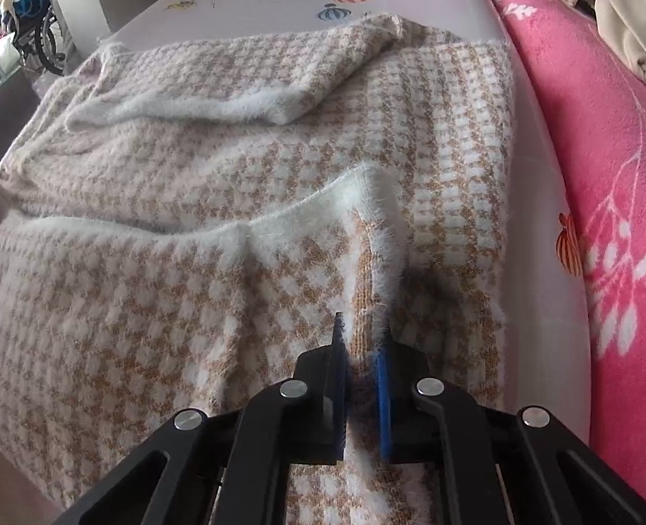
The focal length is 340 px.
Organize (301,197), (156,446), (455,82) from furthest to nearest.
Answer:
(455,82)
(301,197)
(156,446)

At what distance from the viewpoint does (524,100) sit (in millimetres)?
195

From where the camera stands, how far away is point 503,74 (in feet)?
0.555

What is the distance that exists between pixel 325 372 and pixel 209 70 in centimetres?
21.2

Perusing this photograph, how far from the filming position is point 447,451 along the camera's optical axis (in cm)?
5.5

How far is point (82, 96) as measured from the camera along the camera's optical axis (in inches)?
9.11

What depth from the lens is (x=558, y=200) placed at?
0.158m

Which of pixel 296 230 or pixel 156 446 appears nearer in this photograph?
pixel 156 446

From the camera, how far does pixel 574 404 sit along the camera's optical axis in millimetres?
116

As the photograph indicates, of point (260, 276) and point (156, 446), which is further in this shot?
point (260, 276)

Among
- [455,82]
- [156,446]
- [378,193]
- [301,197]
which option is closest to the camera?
[156,446]

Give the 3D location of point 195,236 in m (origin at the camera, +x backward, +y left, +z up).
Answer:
(-0.140, 0.055, 0.011)

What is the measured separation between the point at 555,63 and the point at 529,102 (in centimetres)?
7.7

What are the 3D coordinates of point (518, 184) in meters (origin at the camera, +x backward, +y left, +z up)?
(-0.160, -0.105, 0.041)

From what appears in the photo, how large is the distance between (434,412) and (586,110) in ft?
0.809

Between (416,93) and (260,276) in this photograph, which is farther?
(416,93)

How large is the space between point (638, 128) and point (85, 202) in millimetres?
371

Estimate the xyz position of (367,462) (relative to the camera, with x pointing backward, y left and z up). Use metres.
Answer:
(-0.093, -0.012, -0.063)

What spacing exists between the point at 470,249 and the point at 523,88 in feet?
0.565

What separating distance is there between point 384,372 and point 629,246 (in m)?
0.161

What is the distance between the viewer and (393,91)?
0.180 meters

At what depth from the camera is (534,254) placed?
0.143m

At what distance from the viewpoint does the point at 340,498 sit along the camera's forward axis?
4.27 inches
